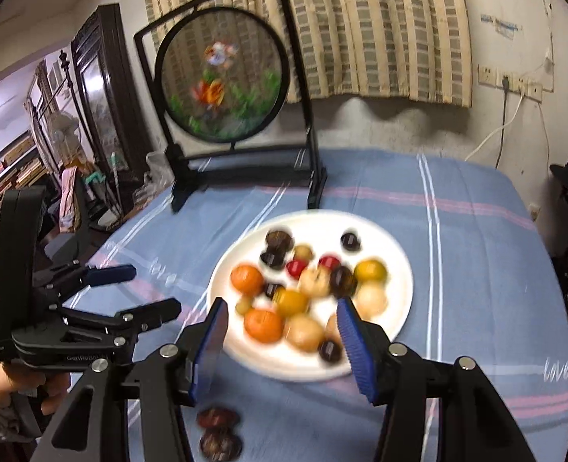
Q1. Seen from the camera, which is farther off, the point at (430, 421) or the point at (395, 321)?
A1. My answer is the point at (395, 321).

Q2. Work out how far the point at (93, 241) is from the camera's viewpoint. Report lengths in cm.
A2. About 184.3 centimeters from the camera.

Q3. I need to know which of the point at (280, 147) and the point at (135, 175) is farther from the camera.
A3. The point at (135, 175) sits farther back.

